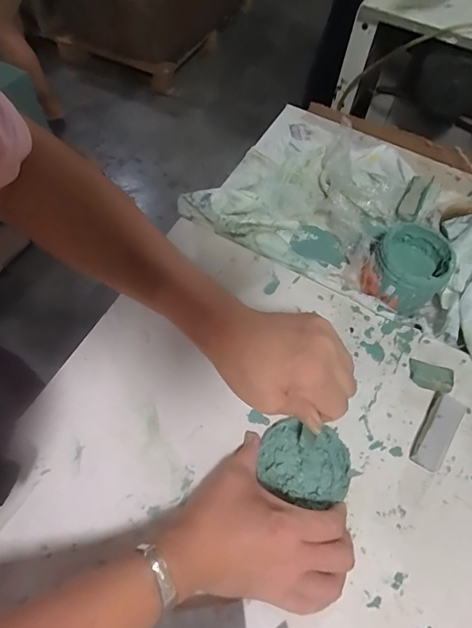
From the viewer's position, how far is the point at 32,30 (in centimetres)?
219.4

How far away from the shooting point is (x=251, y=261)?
491 millimetres

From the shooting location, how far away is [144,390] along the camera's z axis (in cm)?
41.2

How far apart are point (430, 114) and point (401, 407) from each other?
2.867 ft

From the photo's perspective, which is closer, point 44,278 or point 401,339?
point 401,339

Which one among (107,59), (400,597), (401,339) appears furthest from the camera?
(107,59)

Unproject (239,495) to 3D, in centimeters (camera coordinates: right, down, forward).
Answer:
(0.3, 14.3, 32.9)

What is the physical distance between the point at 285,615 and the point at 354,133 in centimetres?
62.7

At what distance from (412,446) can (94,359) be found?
322 millimetres

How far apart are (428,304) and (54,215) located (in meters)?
0.415

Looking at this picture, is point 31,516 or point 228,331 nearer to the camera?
point 228,331

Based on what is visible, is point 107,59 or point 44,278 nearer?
point 44,278

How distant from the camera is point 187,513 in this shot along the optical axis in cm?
31.7

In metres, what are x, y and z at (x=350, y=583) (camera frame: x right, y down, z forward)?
(0.094, 0.222, 0.345)

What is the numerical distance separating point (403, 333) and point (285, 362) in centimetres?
23.2

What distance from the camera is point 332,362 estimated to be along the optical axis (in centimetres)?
28.4

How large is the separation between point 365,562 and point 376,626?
0.044 metres

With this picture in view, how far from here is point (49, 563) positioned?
0.339 meters

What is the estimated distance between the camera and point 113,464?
1.242 feet

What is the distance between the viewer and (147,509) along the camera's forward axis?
363 millimetres

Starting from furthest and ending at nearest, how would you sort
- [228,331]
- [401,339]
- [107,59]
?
1. [107,59]
2. [401,339]
3. [228,331]

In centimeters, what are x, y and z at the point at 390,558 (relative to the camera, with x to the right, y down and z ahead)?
(13.1, 20.8, 35.5)

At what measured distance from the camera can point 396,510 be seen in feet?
1.227
